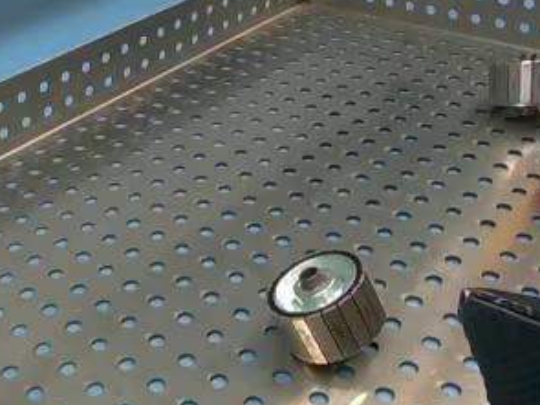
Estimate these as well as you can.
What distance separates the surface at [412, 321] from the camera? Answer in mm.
280 millimetres from the camera.

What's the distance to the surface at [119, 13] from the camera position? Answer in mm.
It's 551 millimetres away.

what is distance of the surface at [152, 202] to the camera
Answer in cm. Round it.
About 34 centimetres.

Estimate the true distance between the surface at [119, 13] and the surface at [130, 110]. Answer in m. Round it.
I get 0.16 metres.

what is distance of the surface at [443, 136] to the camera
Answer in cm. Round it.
Somewhere near 39 centimetres.

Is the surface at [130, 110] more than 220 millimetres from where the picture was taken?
yes

